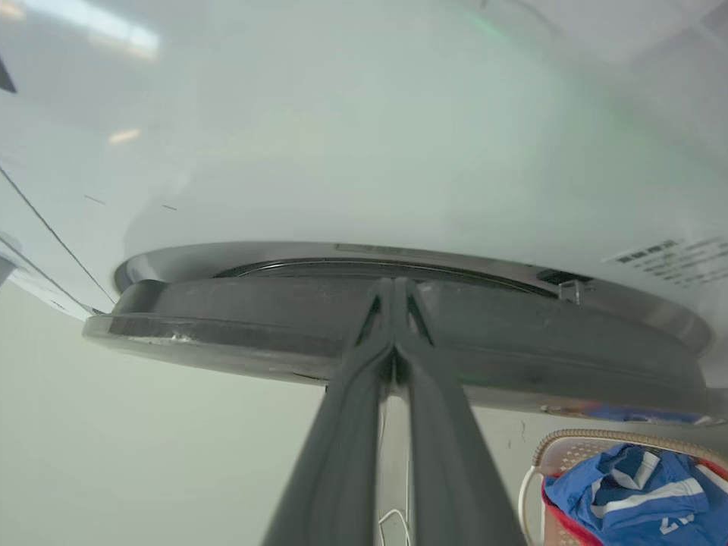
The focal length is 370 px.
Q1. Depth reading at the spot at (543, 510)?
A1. Its depth is about 553 mm.

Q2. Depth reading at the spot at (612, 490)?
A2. Its depth is about 457 mm.

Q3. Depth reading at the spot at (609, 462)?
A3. Its depth is about 478 mm.

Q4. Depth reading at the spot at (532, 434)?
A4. Its depth is about 762 mm.

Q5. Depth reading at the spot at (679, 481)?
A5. Its depth is about 432 mm.

